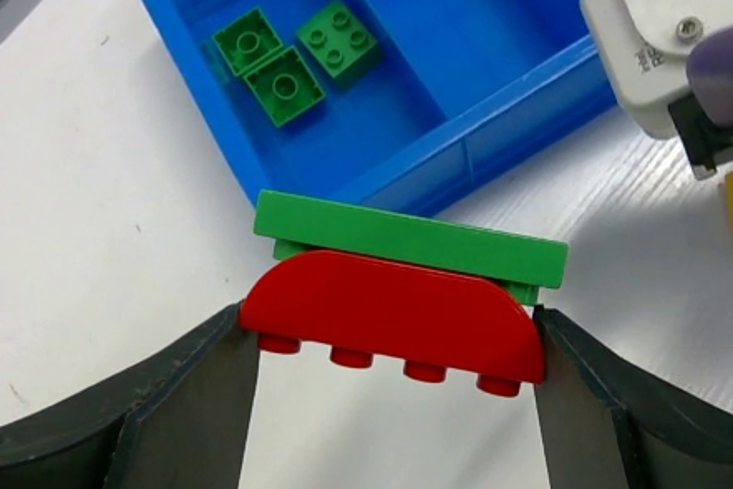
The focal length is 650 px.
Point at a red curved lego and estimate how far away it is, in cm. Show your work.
Pixel: (349, 302)
Edge pixels: (252, 291), (541, 346)
Span in the image = √((541 - 252)² + (346 - 291)²) = 294 px
True span ≈ 5.9 cm
Depth = focal length × true span / span in the image = 650 × 5.9 / 294 = 13.0 cm
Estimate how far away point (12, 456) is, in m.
0.066
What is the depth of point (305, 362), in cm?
33.3
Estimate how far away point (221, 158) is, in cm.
36.9
